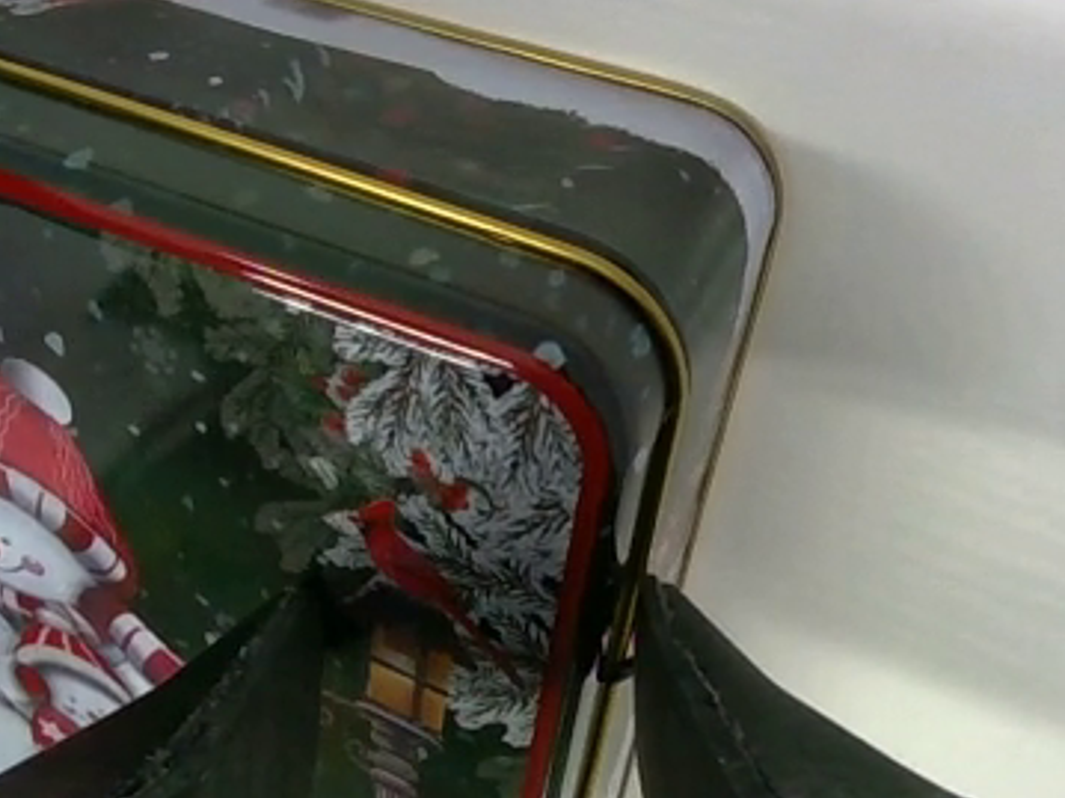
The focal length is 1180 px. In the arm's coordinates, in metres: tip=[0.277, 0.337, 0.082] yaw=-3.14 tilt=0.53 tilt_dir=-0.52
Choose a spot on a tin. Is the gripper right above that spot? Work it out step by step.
Tin: at (75, 289)
Where the gripper would land: (477, 614)
Offset right in the image: about -0.044 m
Offset up in the image: about 0.041 m
Image right, in the arm's axes = (cos(yaw), sin(yaw)) = (cos(-3.14), sin(-3.14)) = (-1.000, -0.002)
Image up, in the arm's axes = (-sin(yaw), cos(yaw)) = (0.002, -1.000)
Move = offset right * image right + offset up * image up = -0.044 * (-1.000, -0.002) + 0.041 * (0.002, -1.000) = (0.044, -0.041) m
Target = tip + move = (0.277, 0.337) + (0.044, -0.041) = (0.321, 0.296) m
Distance to move = sqrt(0.044^2 + (-0.041)^2) = 0.060 m
Lined up (within 0.02 m)? 0.060 >= 0.02, so no
